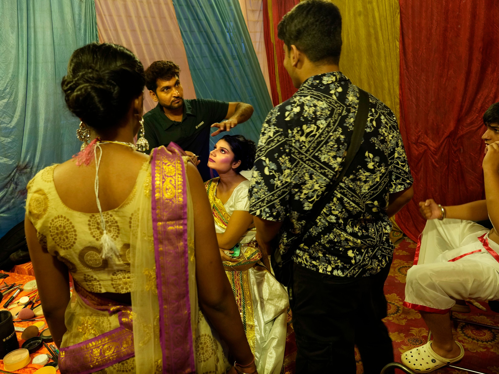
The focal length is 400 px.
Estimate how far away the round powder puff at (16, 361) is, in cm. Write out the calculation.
Edge pixels: (3, 364), (29, 355)
Actual span across the view ≈ 14.7 cm
Span in the image = √((29 - 3)² + (364 - 355)²) = 28 px
Depth = focal length · actual span / span in the image = 400 · 14.7 / 28 = 210.0 cm
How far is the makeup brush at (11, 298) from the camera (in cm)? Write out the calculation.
Edge pixels: (21, 285), (4, 307)
Actual span across the view ≈ 20.9 cm
Span in the image = √((21 - 4)² + (307 - 285)²) = 28 px
Depth = focal length · actual span / span in the image = 400 · 20.9 / 28 = 298.6 cm
